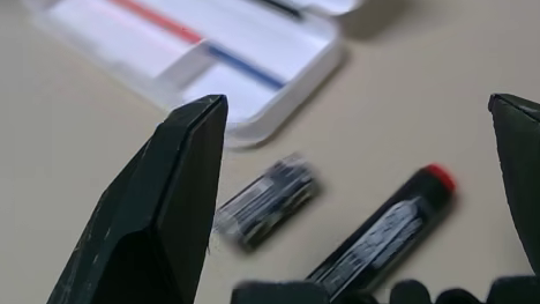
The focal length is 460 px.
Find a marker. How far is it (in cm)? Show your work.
Location: (365, 259)
Endpoints: (370, 218), (405, 254)
Size in the image = √((405 − 370)² + (254 − 218)²) = 50 px
True size ≈ 1.8 cm
Distance from the camera = focal length × true size / size in the image = 460 × 1.8 / 50 = 16.6 cm
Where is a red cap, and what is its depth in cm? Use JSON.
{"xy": [439, 171], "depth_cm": 18.7}
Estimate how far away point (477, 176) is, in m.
0.196
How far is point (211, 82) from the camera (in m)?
0.240
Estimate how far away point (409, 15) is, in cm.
27.4
